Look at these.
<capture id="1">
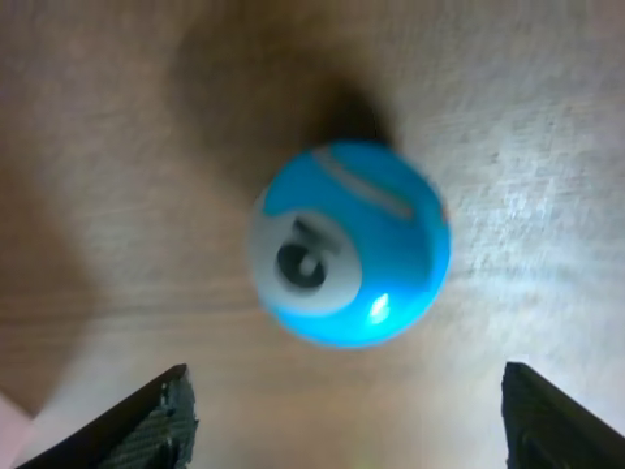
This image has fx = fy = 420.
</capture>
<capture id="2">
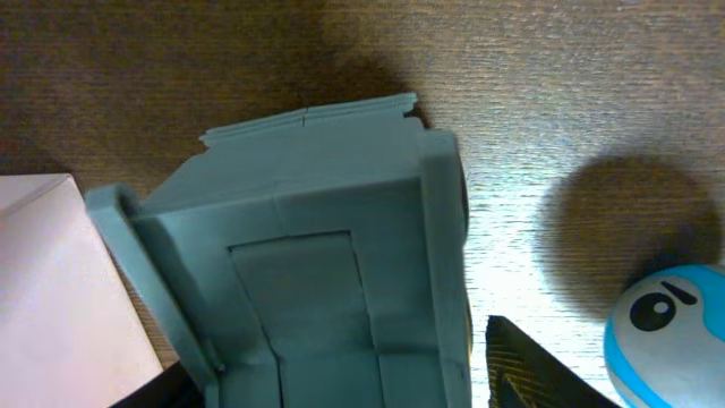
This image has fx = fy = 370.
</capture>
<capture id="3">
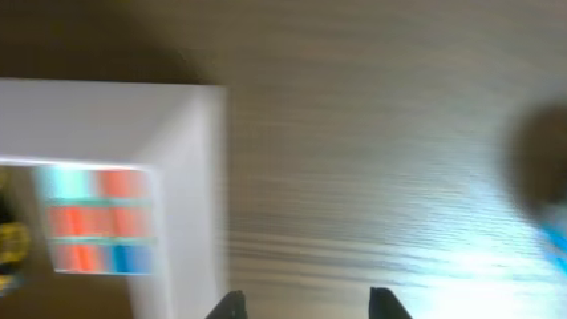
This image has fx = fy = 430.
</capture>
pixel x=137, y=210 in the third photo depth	18.0 centimeters
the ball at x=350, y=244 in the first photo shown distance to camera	10.2 centimeters
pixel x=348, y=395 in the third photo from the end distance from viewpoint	23.5 centimeters
